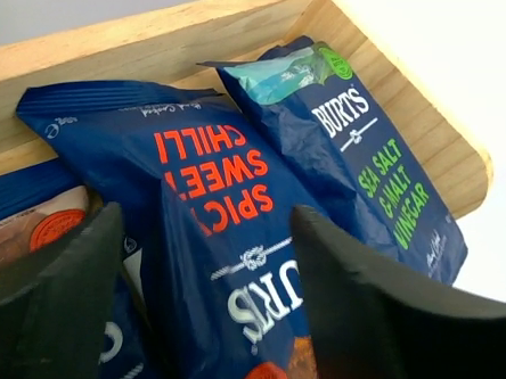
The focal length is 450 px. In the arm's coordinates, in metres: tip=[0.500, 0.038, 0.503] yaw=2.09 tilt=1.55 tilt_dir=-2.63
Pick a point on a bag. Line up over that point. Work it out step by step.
Bag: pixel (206, 197)
Where the gripper would land: (190, 233)
Gap right in the image ~ 0.007 m
Gap up in the image ~ 0.019 m
Image right, in the arm's axes = (cos(yaw), sin(yaw)) = (cos(2.09), sin(2.09)) = (-0.496, 0.868)
Image up, in the arm's axes = (-sin(yaw), cos(yaw)) = (-0.868, -0.496)
Move = gap right * image right + gap up * image up = 0.007 * (-0.496, 0.868) + 0.019 * (-0.868, -0.496) = (-0.020, -0.003) m
Goal = tip + move = (0.500, 0.038) + (-0.020, -0.003) = (0.480, 0.035) m
Length of the move = sqrt((-0.020)**2 + (-0.003)**2) = 0.02022 m
Lined up already (within 0.02 m)? 0.02022 >= 0.02, so no
